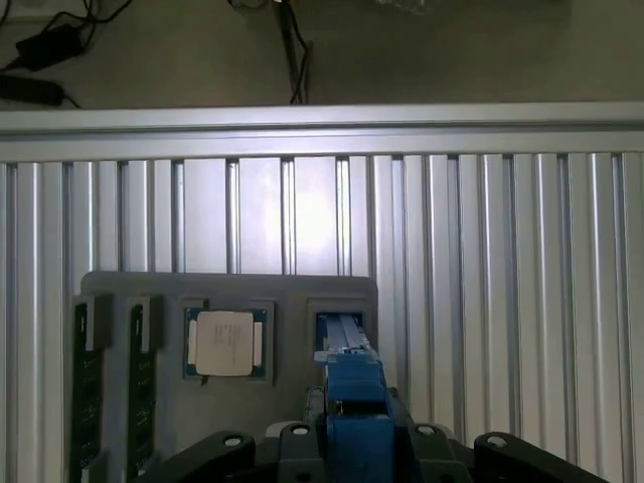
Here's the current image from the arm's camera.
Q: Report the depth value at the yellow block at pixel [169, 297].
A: Not in the image.
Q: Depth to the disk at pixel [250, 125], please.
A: Can't see any disk.
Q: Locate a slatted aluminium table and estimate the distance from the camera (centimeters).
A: [483, 262], 28.2cm
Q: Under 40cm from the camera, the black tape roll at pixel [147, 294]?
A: No black tape roll in this image.
